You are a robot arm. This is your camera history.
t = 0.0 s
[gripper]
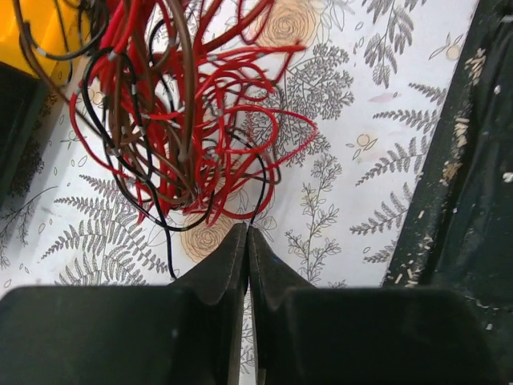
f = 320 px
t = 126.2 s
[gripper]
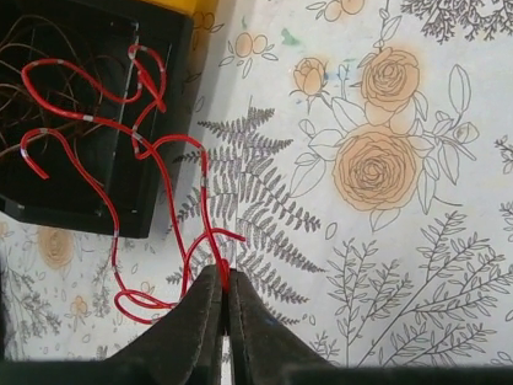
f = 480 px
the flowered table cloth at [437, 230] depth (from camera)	213 mm.
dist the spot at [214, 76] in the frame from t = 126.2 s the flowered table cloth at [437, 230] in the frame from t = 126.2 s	143 mm.
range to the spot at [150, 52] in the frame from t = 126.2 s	244 mm.
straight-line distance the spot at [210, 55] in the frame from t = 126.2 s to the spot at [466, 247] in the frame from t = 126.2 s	167 mm.
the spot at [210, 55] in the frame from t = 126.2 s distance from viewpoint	275 mm.
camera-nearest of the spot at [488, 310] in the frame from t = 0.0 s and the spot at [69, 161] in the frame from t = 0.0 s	The spot at [488, 310] in the frame from t = 0.0 s.
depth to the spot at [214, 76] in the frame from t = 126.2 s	273 mm.
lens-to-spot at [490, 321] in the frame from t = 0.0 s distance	185 mm.
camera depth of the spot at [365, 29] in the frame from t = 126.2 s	231 mm.
